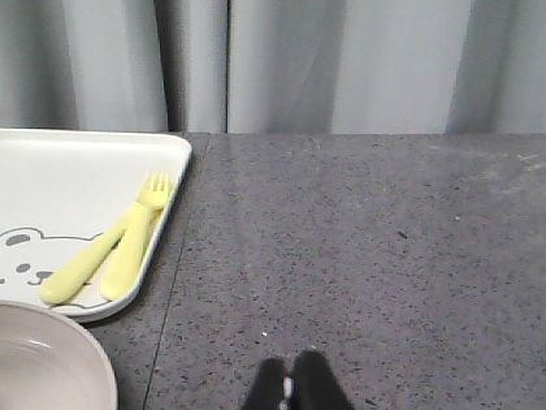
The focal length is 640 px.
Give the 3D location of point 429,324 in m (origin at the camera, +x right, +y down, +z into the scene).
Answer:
(0.100, 0.077, 0.407)

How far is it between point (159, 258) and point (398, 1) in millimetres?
341

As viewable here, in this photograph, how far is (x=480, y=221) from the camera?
516mm

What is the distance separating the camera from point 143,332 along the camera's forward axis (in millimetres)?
399

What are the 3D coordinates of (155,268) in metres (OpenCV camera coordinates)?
(-0.084, 0.045, 0.457)

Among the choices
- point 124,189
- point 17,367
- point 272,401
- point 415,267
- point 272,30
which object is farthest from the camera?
point 272,30

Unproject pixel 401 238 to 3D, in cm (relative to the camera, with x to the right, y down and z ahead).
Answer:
(9.9, 2.6, 49.2)

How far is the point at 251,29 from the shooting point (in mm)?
614

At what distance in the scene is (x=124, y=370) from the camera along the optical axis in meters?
0.371

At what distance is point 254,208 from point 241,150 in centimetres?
11.4

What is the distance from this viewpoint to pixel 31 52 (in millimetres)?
655

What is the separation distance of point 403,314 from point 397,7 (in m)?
0.332

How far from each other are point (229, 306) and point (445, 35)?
0.360m

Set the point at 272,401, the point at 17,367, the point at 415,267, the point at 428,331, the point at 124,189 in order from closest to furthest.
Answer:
the point at 272,401
the point at 17,367
the point at 428,331
the point at 415,267
the point at 124,189

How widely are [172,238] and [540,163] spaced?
1.172 ft

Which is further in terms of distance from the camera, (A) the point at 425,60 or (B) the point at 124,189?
(A) the point at 425,60

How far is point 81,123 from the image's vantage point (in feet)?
2.252

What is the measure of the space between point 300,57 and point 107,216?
0.264 m

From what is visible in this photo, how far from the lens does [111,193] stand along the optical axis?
545 mm

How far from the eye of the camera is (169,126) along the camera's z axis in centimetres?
69.3

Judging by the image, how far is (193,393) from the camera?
355 millimetres

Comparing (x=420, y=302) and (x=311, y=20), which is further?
(x=311, y=20)

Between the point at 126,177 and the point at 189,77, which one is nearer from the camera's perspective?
the point at 126,177
